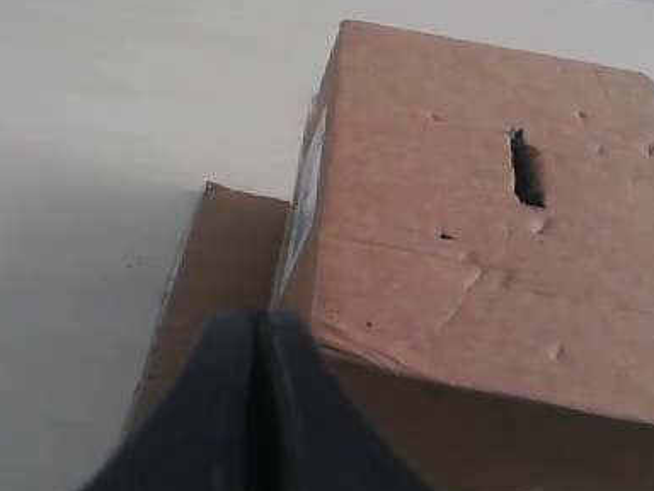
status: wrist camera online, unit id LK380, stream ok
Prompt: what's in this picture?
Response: a worn brown cardboard box sits on top of another piece of cardboard on a pale surface, with a dark blurry gripper at the bottom.

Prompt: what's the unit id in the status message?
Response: LK380

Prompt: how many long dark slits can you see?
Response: just one

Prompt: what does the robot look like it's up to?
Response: it seems to be reaching toward a cardboard box, maybe to handle it.

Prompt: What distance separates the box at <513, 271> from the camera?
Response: Roughly 0.254 m.

